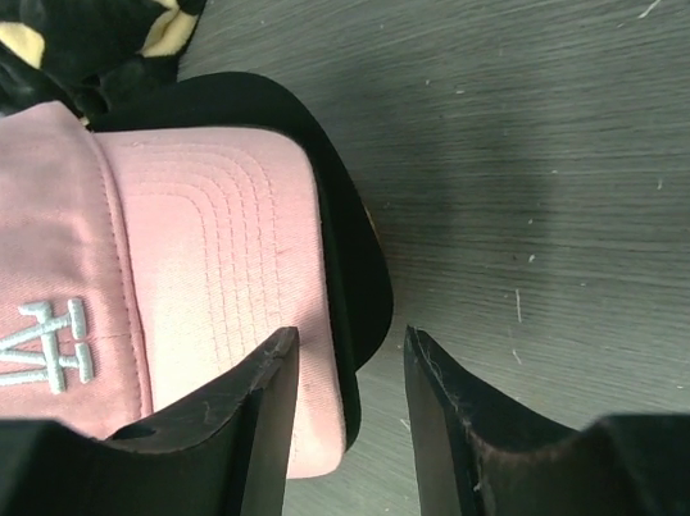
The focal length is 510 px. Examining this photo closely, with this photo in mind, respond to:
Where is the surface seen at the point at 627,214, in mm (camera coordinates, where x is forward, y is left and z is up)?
(204, -116, 18)

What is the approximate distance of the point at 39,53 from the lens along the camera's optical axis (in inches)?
16.87

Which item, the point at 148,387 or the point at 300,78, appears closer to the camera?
the point at 148,387

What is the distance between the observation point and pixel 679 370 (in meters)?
0.20

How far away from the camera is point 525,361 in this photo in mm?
245

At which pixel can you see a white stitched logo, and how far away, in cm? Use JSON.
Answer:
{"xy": [25, 351], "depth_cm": 16.7}

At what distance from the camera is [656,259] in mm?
198

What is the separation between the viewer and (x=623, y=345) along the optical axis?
0.21 metres

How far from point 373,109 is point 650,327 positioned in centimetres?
18.3

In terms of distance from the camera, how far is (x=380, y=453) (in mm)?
328

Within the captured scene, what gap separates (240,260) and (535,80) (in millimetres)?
154

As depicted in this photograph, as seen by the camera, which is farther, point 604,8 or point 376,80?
point 376,80

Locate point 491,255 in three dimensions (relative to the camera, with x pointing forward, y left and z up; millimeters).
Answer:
(251, -74, 1)

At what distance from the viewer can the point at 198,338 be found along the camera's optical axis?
17.4 cm

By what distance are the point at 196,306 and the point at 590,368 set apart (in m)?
0.17

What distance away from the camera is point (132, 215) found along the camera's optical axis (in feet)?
0.59

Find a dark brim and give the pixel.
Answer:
[361, 274]

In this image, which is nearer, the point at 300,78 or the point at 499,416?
the point at 499,416

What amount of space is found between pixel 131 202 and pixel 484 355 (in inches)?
7.23
